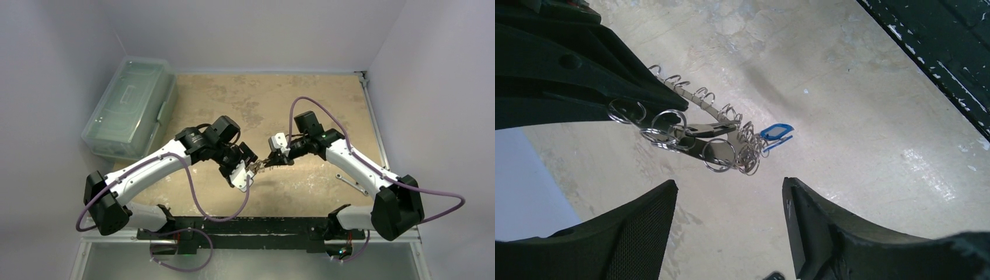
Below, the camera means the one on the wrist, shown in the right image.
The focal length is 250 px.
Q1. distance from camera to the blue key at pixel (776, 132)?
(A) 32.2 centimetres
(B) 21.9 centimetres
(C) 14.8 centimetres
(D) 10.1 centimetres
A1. (A)

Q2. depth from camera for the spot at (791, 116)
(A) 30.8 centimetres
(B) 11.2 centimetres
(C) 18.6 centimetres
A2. (A)

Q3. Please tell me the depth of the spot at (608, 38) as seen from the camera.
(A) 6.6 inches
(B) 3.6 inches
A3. (A)

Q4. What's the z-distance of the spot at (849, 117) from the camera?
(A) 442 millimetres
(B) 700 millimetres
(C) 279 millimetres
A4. (C)

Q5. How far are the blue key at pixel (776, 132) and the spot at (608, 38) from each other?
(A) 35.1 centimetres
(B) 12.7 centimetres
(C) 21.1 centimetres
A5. (C)

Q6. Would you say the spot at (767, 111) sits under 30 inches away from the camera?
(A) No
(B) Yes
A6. (B)

